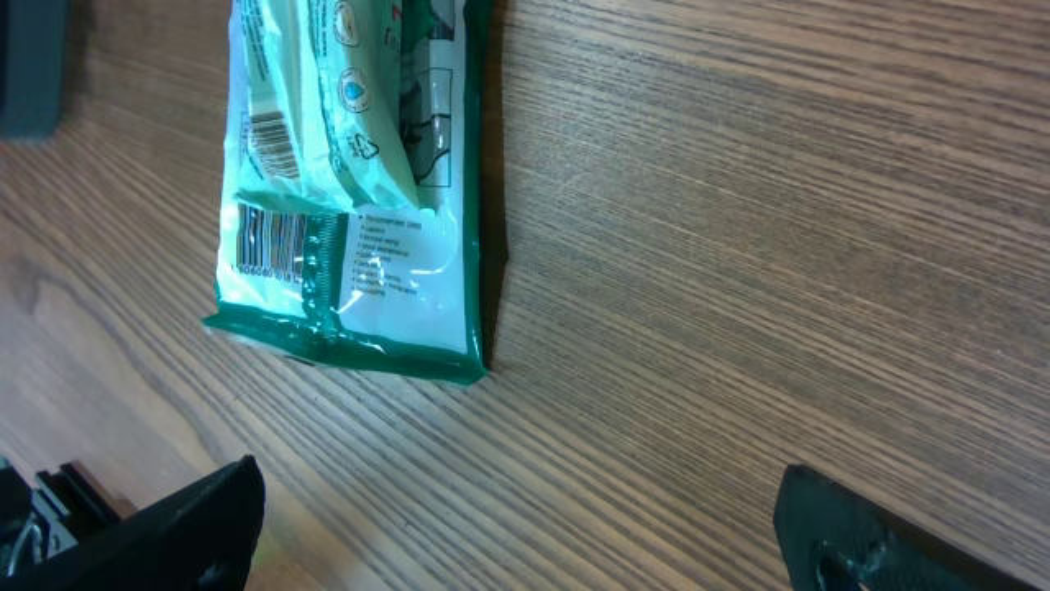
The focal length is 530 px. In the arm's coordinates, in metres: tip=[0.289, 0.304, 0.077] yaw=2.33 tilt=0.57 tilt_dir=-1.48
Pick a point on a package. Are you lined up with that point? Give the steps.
Package: at (348, 289)
Spot straight below the gripper: (641, 380)
Offset right in the picture ≈ -0.115 m
Offset up in the picture ≈ 0.026 m
Picture right, in the arm's axes = (cos(yaw), sin(yaw)) = (cos(2.33), sin(2.33)) = (-0.688, 0.725)
Picture up, in the arm's axes = (-sin(yaw), cos(yaw)) = (-0.725, -0.688)
Move = offset right * picture right + offset up * picture up = -0.115 * (-0.688, 0.725) + 0.026 * (-0.725, -0.688) = (0.060, -0.101) m
New position = tip + move = (0.289, 0.304) + (0.060, -0.101) = (0.349, 0.203) m
Distance to move = sqrt(0.060^2 + (-0.101)^2) = 0.117 m
Lined up (within 0.02 m)? 0.117 >= 0.02, so no
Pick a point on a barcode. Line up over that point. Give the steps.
Barcode: at (271, 232)
Spot straight below the gripper: (641, 380)
Offset right in the picture ≈ -0.156 m
Offset up in the picture ≈ 0.049 m
Picture right, in the arm's axes = (cos(yaw), sin(yaw)) = (cos(2.33), sin(2.33)) = (-0.688, 0.725)
Picture up, in the arm's axes = (-sin(yaw), cos(yaw)) = (-0.725, -0.688)
Move = offset right * picture right + offset up * picture up = -0.156 * (-0.688, 0.725) + 0.049 * (-0.725, -0.688) = (0.072, -0.147) m
New position = tip + move = (0.289, 0.304) + (0.072, -0.147) = (0.361, 0.157) m
Distance to move = sqrt(0.072^2 + (-0.147)^2) = 0.164 m
Lined up before moving (within 0.02 m)? 0.164 >= 0.02, so no
